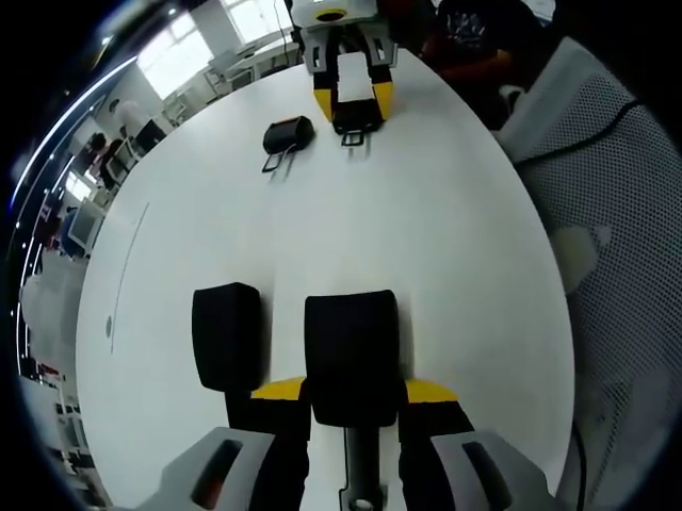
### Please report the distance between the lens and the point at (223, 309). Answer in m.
~0.13 m.

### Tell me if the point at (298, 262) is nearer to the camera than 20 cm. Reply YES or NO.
YES.

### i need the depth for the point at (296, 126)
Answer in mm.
~199 mm.

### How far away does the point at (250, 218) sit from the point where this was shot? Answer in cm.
~19 cm.

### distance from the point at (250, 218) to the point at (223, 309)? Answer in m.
~0.10 m.

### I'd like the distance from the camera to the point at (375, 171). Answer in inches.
~7 in.

